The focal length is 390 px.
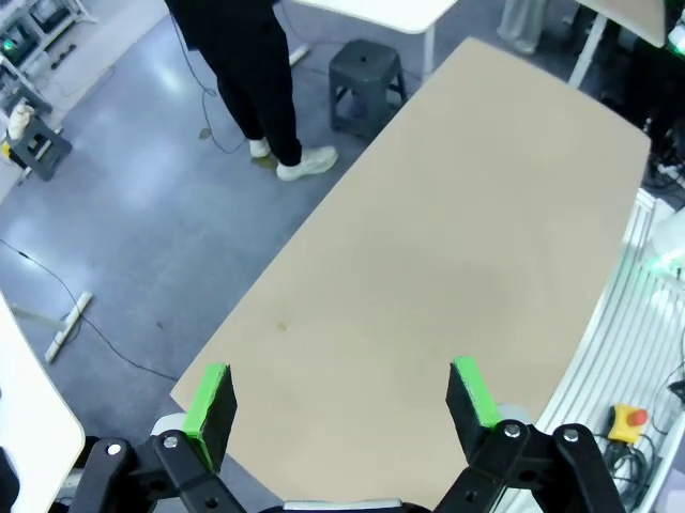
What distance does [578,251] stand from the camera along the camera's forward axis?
0.708 metres

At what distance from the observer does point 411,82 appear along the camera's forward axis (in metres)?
2.041

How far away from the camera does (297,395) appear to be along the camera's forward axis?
2.245 feet

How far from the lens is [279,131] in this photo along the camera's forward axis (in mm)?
1538

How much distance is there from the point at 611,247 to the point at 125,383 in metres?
2.011

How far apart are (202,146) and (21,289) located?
1.581 meters

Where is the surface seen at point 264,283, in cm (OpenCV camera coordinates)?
(-15.3, 4.0, 76.8)

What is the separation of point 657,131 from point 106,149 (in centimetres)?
337.8

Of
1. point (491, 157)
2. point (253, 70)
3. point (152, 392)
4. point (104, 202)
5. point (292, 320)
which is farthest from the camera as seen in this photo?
point (104, 202)

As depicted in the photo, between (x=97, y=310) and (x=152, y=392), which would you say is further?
(x=97, y=310)

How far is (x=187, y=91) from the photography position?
228.3 centimetres

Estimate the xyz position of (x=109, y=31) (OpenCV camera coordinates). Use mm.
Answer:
(-2357, -2366, 2938)

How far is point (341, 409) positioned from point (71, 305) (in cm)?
195.8

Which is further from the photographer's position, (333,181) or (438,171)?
(333,181)

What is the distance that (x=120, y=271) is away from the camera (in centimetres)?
187.3

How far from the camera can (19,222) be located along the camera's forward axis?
217.0 cm

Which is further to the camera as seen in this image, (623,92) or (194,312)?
(623,92)

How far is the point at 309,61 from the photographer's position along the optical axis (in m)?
2.213

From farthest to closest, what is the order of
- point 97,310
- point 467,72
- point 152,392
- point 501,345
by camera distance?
point 97,310
point 152,392
point 467,72
point 501,345

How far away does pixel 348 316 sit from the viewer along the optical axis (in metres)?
0.724

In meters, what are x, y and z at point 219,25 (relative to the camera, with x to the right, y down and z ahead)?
(-0.379, -0.746, 1.013)

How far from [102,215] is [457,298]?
215.3 cm

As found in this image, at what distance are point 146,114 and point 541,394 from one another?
2.677 m
